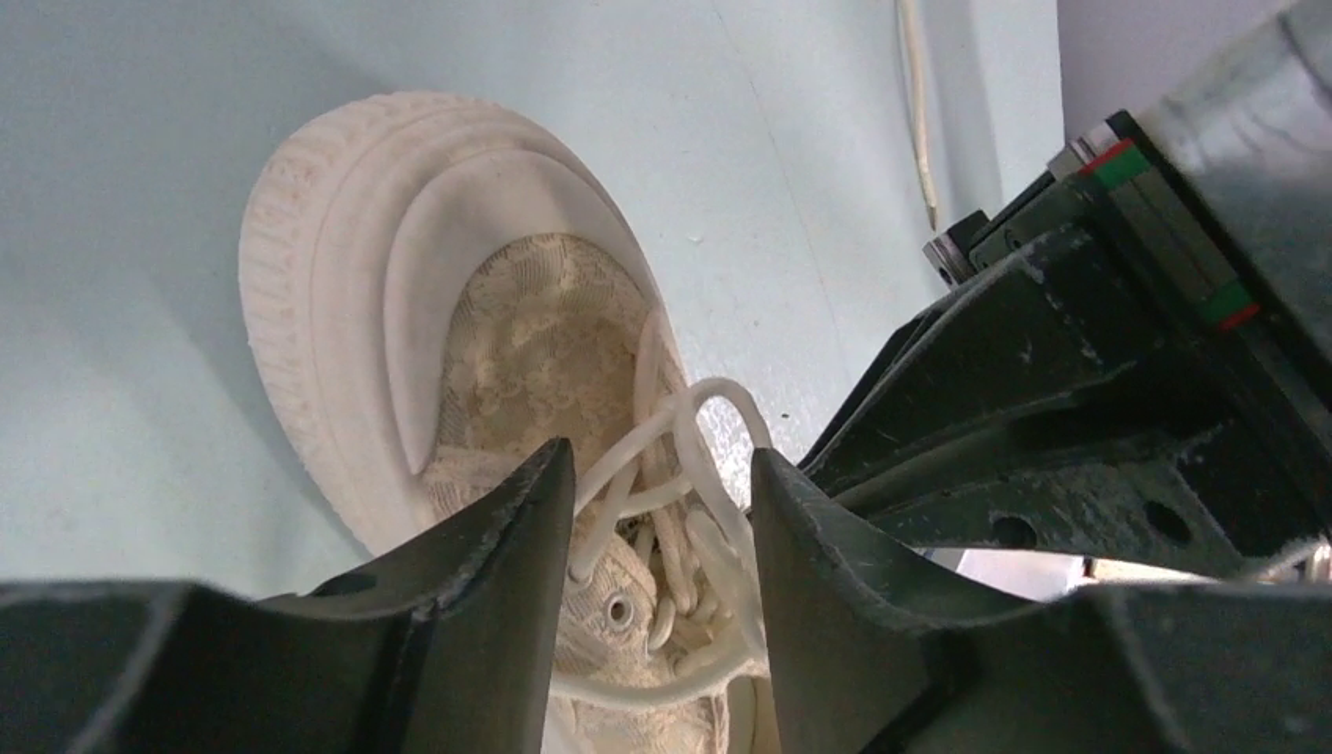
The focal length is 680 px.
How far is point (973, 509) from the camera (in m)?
0.134
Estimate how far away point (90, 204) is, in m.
0.129
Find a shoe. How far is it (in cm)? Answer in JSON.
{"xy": [456, 321], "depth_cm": 13.5}
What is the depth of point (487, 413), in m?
0.163
